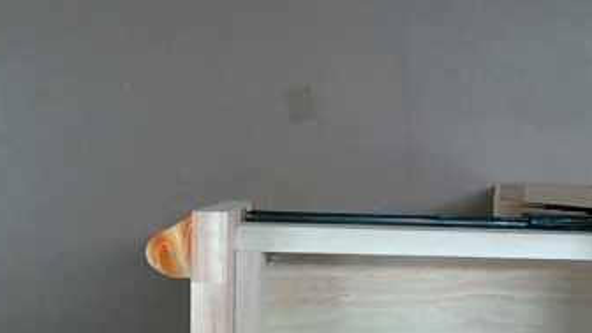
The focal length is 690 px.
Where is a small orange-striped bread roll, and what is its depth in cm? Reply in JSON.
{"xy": [170, 247], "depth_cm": 58.9}
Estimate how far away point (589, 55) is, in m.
0.62
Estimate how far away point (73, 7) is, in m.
0.59
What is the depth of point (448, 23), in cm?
60.9
